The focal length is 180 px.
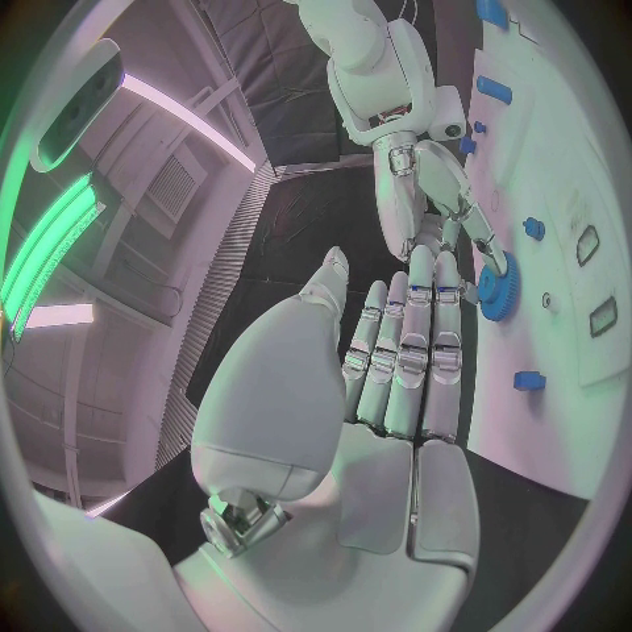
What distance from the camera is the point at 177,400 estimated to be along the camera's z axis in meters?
1.151

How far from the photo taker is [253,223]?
4.500 feet

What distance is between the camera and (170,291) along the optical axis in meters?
1.511

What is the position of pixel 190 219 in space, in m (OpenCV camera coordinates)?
(-1.561, -0.971, 1.703)

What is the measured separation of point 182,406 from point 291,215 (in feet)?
4.725

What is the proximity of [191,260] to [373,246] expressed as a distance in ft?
6.158

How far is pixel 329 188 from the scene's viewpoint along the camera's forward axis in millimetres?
1080

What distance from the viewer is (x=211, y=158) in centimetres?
178.5

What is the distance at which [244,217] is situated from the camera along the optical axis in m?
1.473

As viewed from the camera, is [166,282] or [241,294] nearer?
[241,294]

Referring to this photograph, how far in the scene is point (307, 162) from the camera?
1.217m

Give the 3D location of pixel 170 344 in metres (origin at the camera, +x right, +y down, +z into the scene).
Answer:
(-1.479, 0.201, 1.407)

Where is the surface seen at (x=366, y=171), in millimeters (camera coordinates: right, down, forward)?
(320, -791, 1016)

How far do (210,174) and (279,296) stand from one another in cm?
213.0

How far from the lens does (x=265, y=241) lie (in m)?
1.173

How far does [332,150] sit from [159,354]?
2.144 m

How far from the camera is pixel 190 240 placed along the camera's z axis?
166.8cm

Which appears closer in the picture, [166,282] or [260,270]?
[260,270]

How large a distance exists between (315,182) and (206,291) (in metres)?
1.181

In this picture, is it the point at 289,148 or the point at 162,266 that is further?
the point at 162,266

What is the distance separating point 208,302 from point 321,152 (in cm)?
132.6
